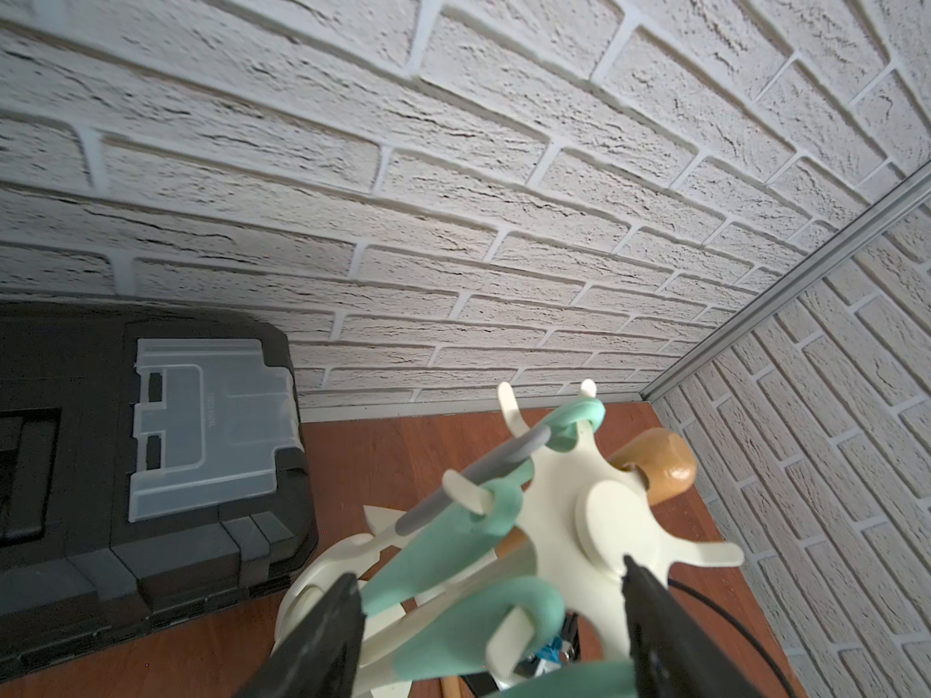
the black toolbox at pixel [99, 452] from gripper fingertips	296 mm
